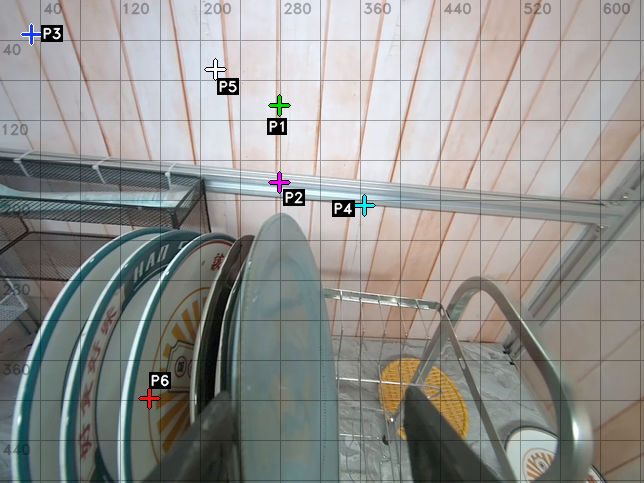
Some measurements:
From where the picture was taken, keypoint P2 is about 18 inches away.
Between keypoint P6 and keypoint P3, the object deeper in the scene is keypoint P3.
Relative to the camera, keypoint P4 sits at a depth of 21 inches.
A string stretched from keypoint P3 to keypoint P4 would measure 21 inches.
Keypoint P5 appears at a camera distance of 16 inches.
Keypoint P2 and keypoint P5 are 7 inches apart.
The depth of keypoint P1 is 17 inches.
